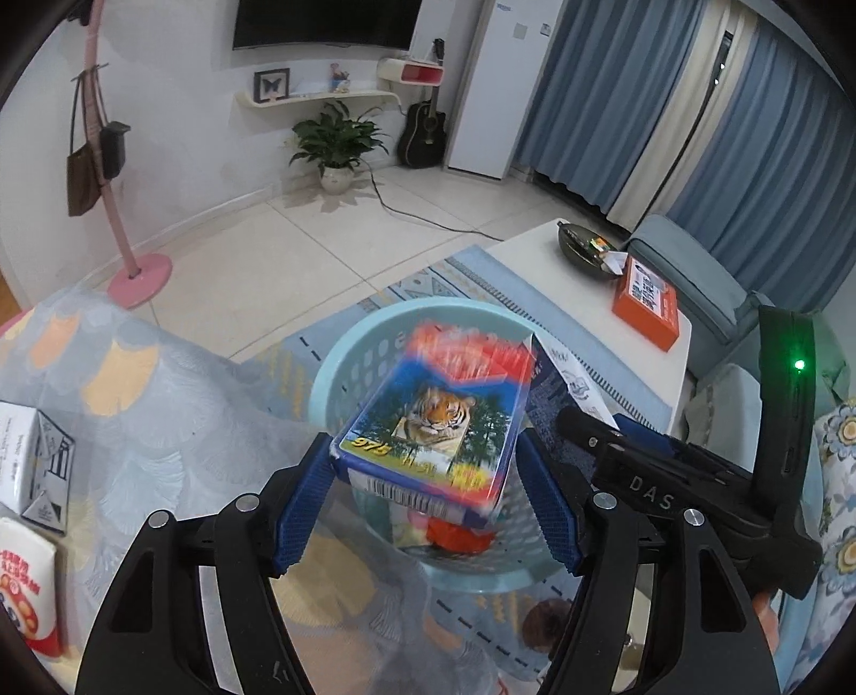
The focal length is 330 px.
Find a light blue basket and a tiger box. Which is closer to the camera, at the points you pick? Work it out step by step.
Light blue basket: pixel (518, 558), depth ≈ 22.0 cm
Tiger box: pixel (429, 445), depth ≈ 10.7 cm
Compare the depths: 10.7 < 22.0
Closer to the camera: tiger box
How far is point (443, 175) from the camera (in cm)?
211.1
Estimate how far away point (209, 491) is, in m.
0.105
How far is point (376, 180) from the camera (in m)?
1.833
